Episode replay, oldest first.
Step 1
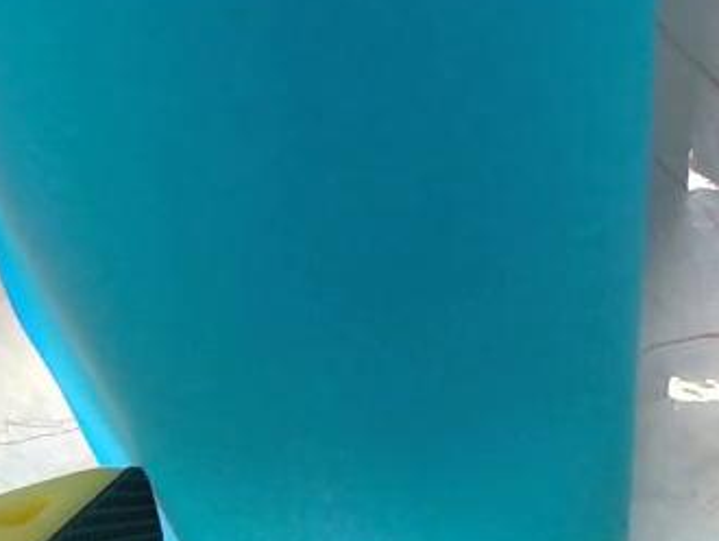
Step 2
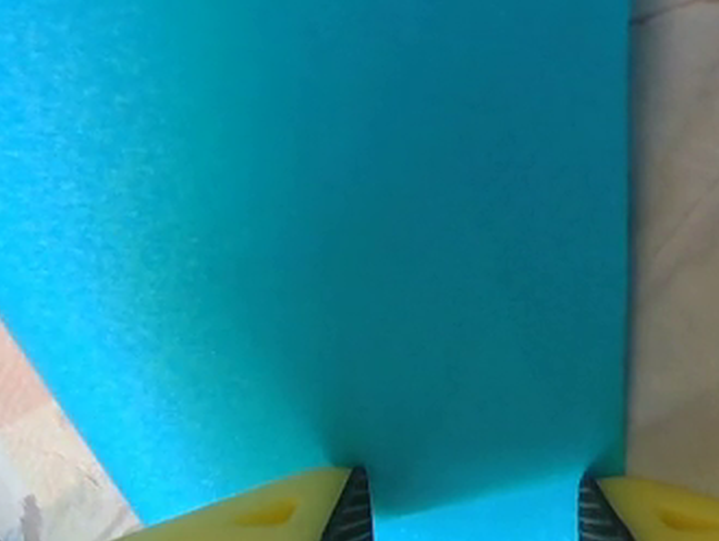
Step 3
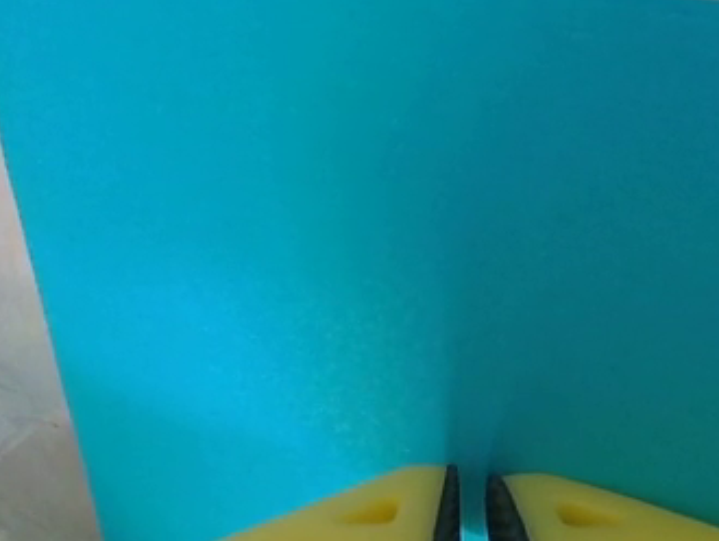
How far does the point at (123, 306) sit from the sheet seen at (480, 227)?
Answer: ~57 mm.
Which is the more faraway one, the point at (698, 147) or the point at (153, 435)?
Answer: The point at (153, 435).
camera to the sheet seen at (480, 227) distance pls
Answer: ~74 mm.
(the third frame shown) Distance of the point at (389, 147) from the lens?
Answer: ~75 mm.
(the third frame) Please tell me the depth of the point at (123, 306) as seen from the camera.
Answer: ~114 mm.
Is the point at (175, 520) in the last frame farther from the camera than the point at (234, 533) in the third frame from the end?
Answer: Yes.
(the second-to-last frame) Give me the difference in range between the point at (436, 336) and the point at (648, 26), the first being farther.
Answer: ~28 mm.
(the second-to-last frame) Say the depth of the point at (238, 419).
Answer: ~108 mm.
